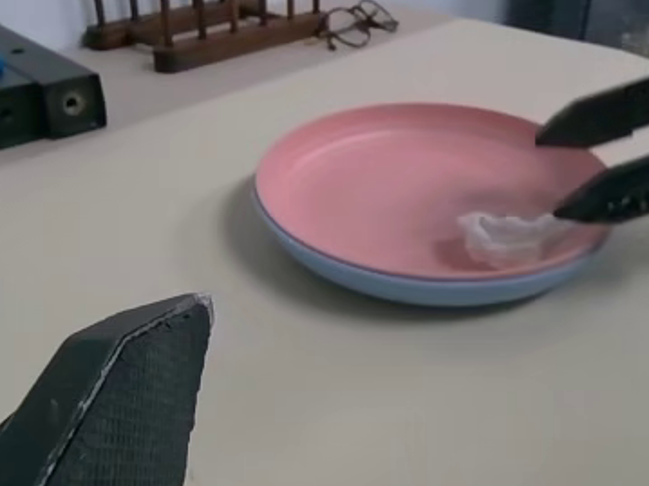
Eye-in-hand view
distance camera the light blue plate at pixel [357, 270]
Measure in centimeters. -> 31.2 cm.
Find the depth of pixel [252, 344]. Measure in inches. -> Roughly 12.3 in.
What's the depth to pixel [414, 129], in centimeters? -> It's roughly 47.5 cm from the lens.
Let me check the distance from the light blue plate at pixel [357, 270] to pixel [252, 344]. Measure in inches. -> 2.2 in or so.
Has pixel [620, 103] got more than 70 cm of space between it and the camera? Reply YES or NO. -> NO
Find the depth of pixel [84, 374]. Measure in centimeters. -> That's 7.3 cm.
